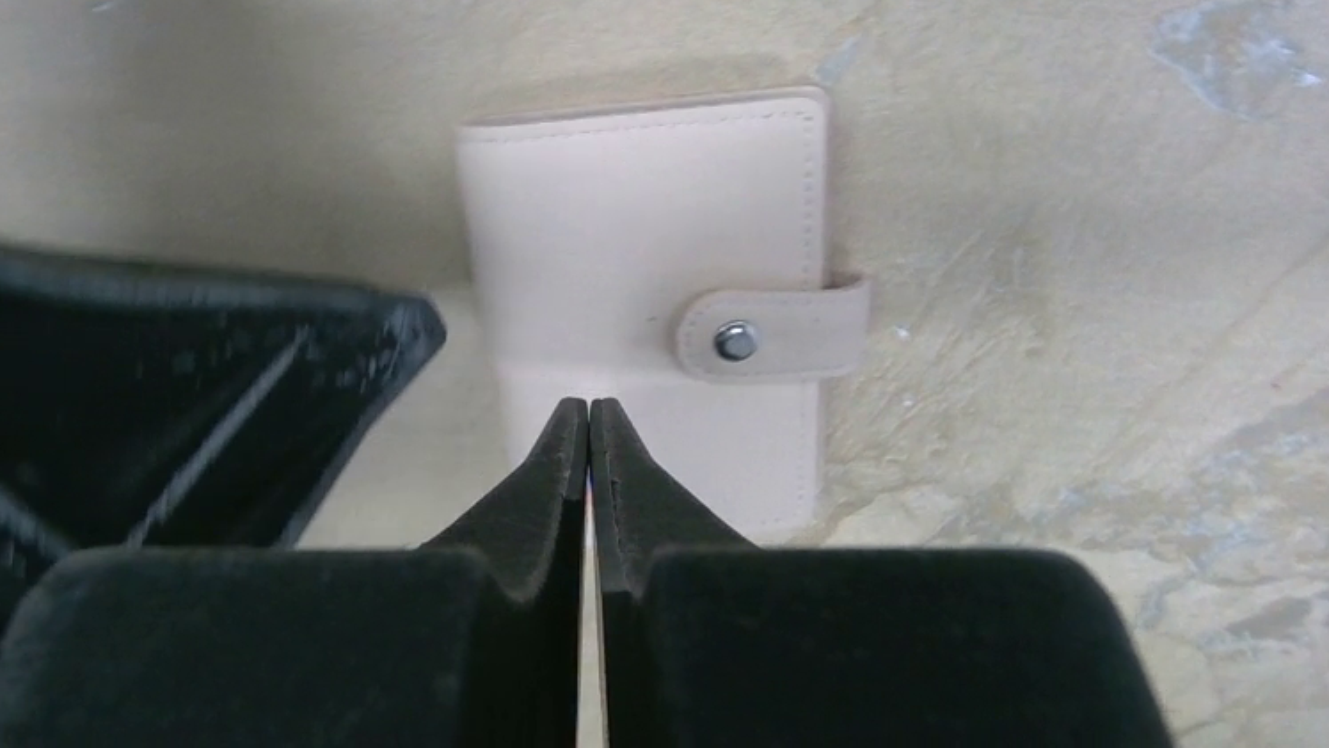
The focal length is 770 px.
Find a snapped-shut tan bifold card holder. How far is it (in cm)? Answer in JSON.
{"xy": [658, 304], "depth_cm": 18.4}
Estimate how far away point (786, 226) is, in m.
0.17
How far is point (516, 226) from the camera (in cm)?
17.7
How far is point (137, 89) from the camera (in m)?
0.17
